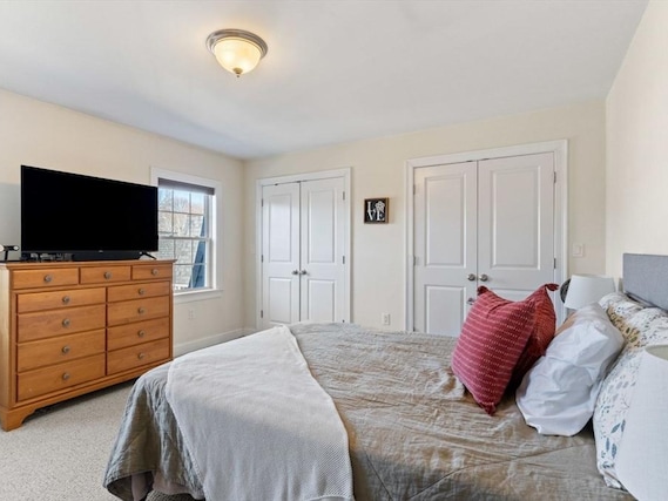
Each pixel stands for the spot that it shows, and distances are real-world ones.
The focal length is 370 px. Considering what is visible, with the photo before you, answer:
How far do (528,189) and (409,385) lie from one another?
2.57 m

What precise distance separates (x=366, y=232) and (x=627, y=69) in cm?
249

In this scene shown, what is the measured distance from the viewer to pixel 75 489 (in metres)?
1.80

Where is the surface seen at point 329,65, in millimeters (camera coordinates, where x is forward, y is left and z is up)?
(2409, 33, 1217)

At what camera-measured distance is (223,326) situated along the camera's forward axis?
4.66 m

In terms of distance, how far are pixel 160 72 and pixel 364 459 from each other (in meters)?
2.61

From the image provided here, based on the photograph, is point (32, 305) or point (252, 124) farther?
point (252, 124)

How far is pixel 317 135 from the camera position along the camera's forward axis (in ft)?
12.9

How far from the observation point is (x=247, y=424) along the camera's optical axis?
4.11 feet

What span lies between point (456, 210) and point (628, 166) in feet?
4.89

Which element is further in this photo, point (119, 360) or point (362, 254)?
point (362, 254)

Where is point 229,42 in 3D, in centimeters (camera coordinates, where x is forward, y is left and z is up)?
(202, 58, 116)

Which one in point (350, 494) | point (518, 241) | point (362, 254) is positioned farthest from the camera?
point (362, 254)

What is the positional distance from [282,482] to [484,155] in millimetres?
3285

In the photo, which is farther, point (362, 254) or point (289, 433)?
point (362, 254)

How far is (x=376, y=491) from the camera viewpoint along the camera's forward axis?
1035mm

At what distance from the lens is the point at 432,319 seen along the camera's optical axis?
12.4 feet

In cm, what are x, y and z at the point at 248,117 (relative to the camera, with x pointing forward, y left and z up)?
(334, 79, 122)

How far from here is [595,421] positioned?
1.08 metres

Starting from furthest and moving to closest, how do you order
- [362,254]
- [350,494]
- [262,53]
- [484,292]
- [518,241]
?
[362,254] → [518,241] → [262,53] → [484,292] → [350,494]

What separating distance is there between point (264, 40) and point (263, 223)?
292 centimetres

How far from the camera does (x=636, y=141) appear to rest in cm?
210

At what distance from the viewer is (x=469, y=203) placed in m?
3.60
